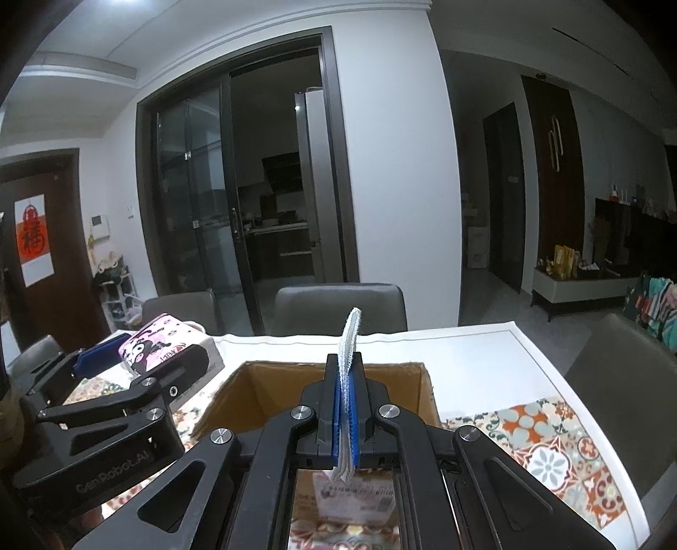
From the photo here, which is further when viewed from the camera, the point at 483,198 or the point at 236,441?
the point at 483,198

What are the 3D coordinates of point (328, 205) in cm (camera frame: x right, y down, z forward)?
(-7.9, -49.3, 144.5)

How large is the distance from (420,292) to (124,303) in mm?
2149

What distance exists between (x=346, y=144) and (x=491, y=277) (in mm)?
2601

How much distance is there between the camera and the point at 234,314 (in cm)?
177.0

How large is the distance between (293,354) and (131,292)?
6.209 ft

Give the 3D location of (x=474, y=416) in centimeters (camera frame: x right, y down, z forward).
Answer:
(21.3, 20.1, 34.5)

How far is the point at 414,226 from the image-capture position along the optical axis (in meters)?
1.300

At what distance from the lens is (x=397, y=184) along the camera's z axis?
123.3 centimetres

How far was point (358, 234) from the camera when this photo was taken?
4.435 feet

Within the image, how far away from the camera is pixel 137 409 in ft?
0.235

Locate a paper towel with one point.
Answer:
(350,334)

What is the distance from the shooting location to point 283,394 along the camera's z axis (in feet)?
1.052

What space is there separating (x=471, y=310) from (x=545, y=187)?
1379 mm

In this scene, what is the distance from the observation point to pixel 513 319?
1910mm

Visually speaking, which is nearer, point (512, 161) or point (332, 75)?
point (332, 75)

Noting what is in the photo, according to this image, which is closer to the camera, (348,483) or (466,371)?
(348,483)

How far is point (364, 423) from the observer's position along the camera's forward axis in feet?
0.233
